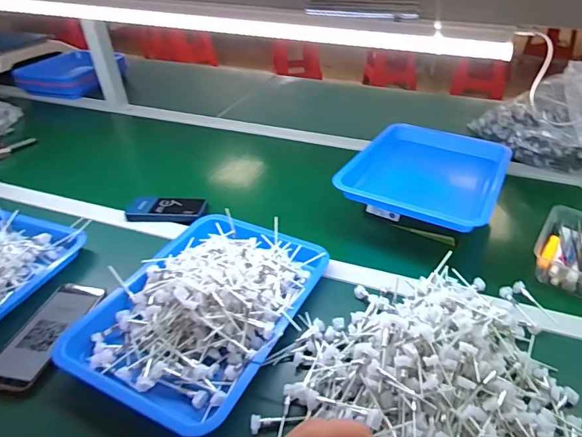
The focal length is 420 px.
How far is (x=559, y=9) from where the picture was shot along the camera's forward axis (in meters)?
0.39

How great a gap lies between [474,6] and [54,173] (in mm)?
1194

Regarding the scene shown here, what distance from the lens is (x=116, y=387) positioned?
0.56 metres

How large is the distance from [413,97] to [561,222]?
82.7 centimetres

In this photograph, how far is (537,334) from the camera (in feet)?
1.83

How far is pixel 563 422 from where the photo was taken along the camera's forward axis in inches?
18.05

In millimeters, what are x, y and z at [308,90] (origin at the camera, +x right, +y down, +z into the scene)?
(65, -435, 1391)

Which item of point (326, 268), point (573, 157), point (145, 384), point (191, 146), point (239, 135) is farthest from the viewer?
point (239, 135)

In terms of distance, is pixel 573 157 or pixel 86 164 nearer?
pixel 573 157

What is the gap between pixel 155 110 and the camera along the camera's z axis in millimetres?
1334

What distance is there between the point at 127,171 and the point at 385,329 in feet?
3.98

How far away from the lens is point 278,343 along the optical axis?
1.840 feet

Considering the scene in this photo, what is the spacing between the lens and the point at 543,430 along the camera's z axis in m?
0.44

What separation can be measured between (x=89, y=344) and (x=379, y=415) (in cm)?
40.5

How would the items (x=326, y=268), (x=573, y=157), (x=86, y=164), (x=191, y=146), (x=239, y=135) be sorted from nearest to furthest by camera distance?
1. (x=326, y=268)
2. (x=573, y=157)
3. (x=86, y=164)
4. (x=191, y=146)
5. (x=239, y=135)

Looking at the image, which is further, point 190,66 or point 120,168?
point 190,66

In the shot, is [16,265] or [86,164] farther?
[86,164]

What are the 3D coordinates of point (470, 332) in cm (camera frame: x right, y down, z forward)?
(21.6, 13.5, 48.0)

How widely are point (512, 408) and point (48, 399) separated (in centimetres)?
57.5

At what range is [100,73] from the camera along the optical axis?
4.224 ft

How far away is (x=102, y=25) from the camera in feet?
3.93

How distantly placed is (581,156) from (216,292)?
31.94 inches

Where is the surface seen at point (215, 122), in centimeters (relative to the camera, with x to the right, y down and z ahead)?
(-23.7, -31.6, 137.7)
